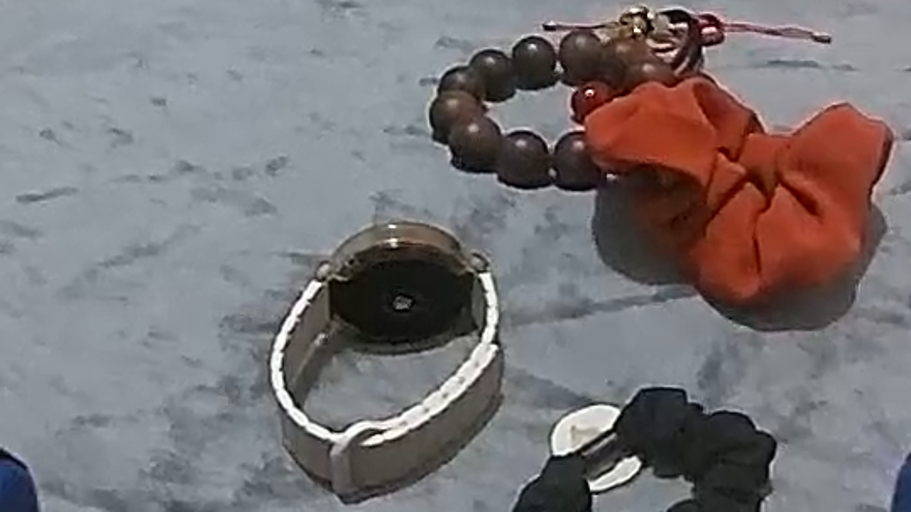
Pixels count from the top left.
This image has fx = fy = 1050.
Pushing the white-strap watch at column 404, row 288 in a straight line until it touches the orange scrunchie at column 761, row 212: which way does the white-strap watch at column 404, row 288 travel in the camera's view, right or left? right
Suppose someone mistakenly exchanged the positions of the white-strap watch at column 404, row 288 and the black scrunchie at column 724, row 455. Would the white-strap watch at column 404, row 288 end up on the left or right of the black scrunchie at column 724, row 455 from this camera's view? right
